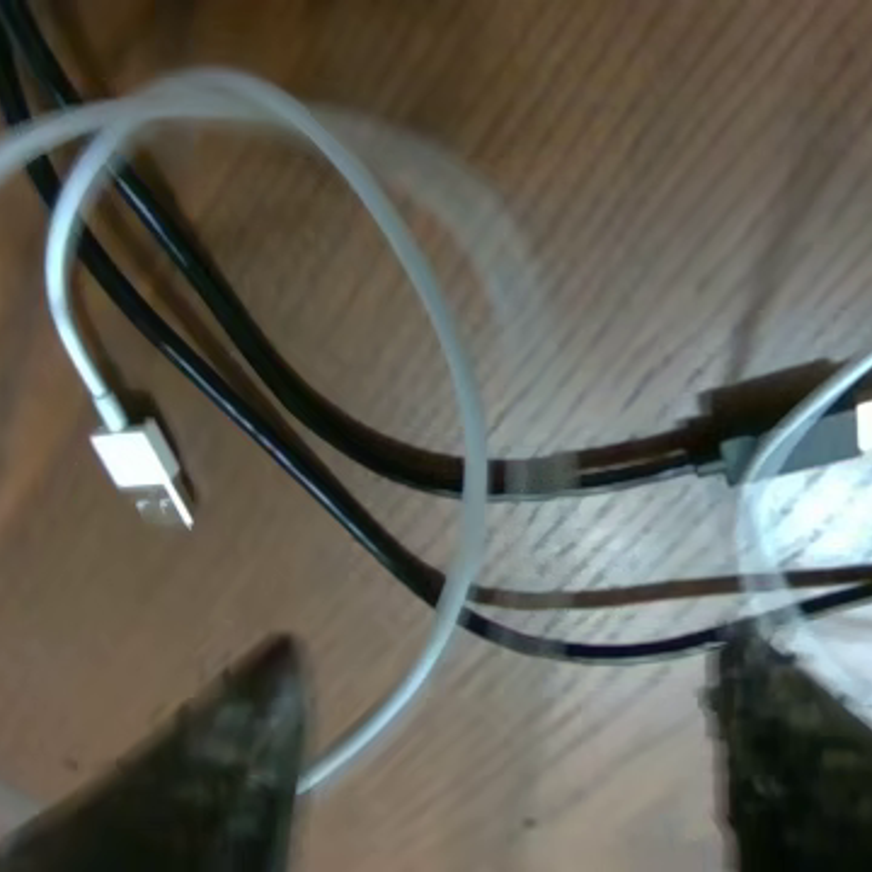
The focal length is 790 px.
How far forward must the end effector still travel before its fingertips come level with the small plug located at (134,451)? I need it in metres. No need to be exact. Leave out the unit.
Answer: 0.08
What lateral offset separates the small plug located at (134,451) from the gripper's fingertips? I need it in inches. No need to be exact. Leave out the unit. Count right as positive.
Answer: -3
